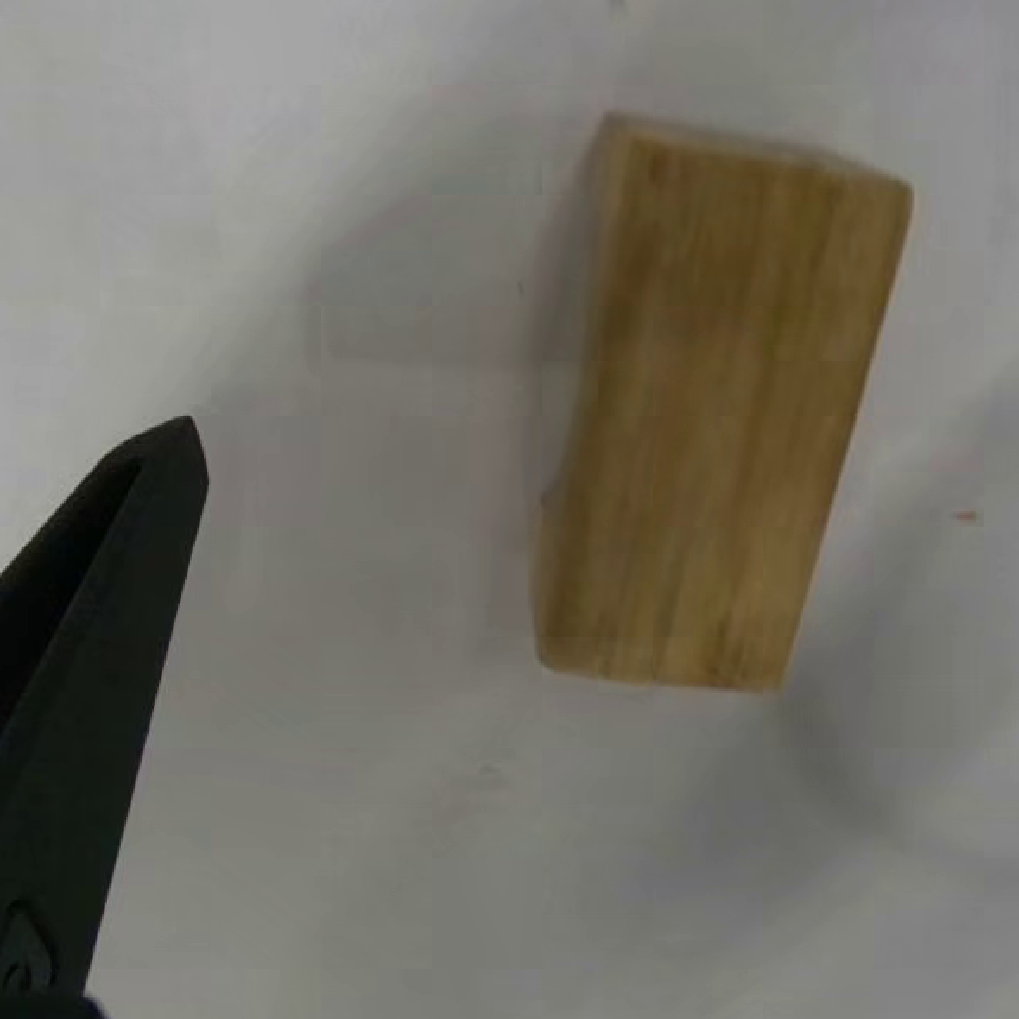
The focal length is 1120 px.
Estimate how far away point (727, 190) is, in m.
0.111
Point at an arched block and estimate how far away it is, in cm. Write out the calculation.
Pixel: (719, 420)
Edges: (578, 390), (849, 441)
Size in the image = √((849 − 578)² + (441 − 390)²) = 276 px
Real size ≈ 3.0 cm
Depth = focal length × real size / size in the image = 1120 × 3.0 / 276 = 12.2 cm
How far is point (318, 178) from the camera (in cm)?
13.7
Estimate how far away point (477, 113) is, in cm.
13.5
